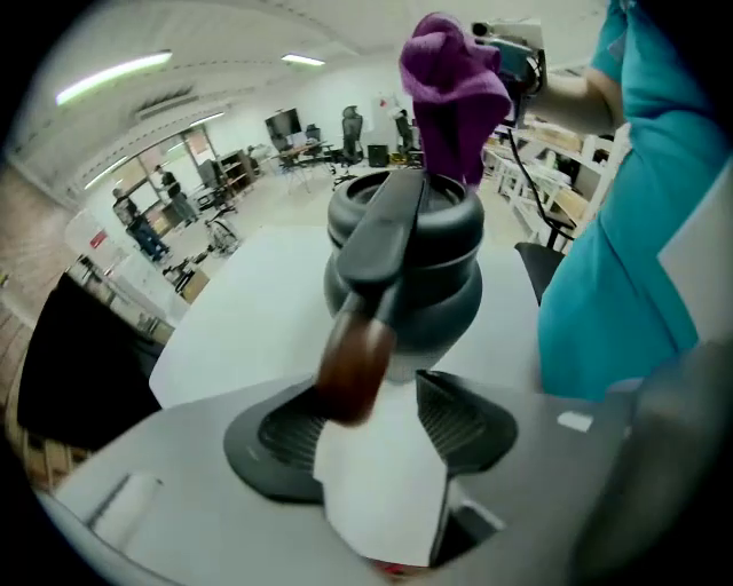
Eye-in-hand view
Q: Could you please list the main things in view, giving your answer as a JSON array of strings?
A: ["dark rounded object with a handle", "black gripper fingers", "purple cloth", "white table", "person in teal clothing", "two people in the background", "office chairs", "wall-mounted screen", "shelves", "ceiling lights", "black cloth"]
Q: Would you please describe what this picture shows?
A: A fisheye view from a gripper shows a dark rounded object with a brown-tipped handle over a white table, with a purple cloth and a person in teal beside it and a bright workroom behind.
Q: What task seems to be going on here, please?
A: Possibly handling or wiping a dark pot-like object
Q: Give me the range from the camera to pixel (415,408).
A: 190 mm
